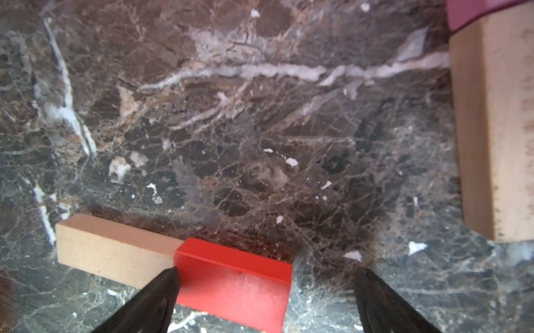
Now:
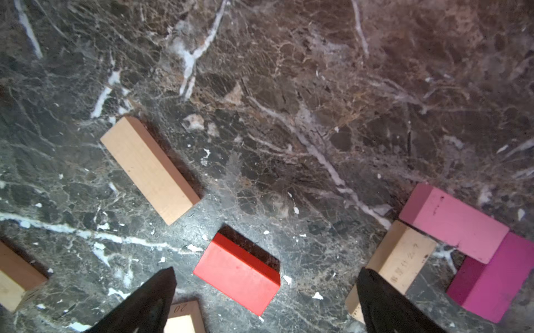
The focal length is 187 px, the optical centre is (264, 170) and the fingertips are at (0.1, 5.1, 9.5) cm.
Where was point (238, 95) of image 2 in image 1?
[129, 98]
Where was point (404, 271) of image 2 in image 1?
out of view
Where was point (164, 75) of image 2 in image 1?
[64, 150]
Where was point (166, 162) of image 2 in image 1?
[125, 232]
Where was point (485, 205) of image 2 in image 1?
out of view
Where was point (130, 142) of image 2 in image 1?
[78, 242]
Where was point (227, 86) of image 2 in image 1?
[114, 102]
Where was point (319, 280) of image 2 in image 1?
[400, 224]
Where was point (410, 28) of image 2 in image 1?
out of view
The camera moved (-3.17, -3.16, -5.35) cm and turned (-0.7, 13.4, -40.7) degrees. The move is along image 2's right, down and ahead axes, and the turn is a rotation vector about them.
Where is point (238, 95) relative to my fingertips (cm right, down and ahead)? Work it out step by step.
Match in image 1: (129, 98)
Lens distortion: small
Corrected for the turn = (129, 98) rotated by (0.7, -13.4, 40.7) degrees = (156, -18)
Disparity in y = -18 - 95 = -113 px
Pixels from centre = -18 - 170 = -188 px
Depth = (focal length * move down - pixels from centre * move ahead) / disparity = (187 * (-3.16) - (-188) * (-5.35)) / (-113) = (-590.92 - 1005.8) / (-113) = -1596.72 / (-113) = 14.1 cm
Right of the camera ~ -2.0 cm
Down from the camera ~ -5.4 cm
Offset = (right, down, depth) - fingertips = (-2.0, -5.4, 14.1) - (0.1, 5.1, 9.5) = (-2.1, -10.5, 4.6) cm
Is that point where the fingertips would close? no
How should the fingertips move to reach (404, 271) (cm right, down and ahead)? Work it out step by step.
Match in image 1: out of view, so can't triangulate
Depth ~ 13.4 cm
Right of the camera ~ 10.1 cm
Down from the camera ~ 6.7 cm
Offset = (right, down, depth) - fingertips = (10.1, 6.7, 13.4) - (0.1, 5.1, 9.5) = (10.0, 1.6, 3.9) cm
Is that point where the fingertips would close? no
